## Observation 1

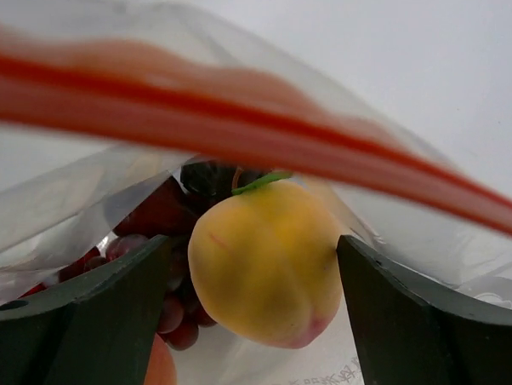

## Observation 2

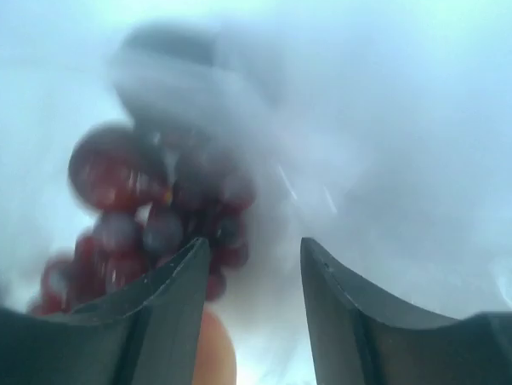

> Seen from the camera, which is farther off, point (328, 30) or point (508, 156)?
point (328, 30)
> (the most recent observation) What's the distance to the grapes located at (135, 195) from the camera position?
about 14.4 centimetres
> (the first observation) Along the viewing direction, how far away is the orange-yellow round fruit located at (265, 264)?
about 13.8 centimetres
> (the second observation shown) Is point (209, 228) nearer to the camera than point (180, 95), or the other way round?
point (209, 228)
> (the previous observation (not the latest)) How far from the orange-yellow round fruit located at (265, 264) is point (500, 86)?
about 26.7 centimetres
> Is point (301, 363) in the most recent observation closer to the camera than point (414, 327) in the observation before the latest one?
no
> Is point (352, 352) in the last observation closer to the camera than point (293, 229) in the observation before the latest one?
yes
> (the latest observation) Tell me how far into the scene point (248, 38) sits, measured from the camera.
about 18.9 centimetres
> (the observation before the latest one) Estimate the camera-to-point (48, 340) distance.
about 6.4 centimetres
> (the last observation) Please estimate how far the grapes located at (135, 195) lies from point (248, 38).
about 11.0 centimetres
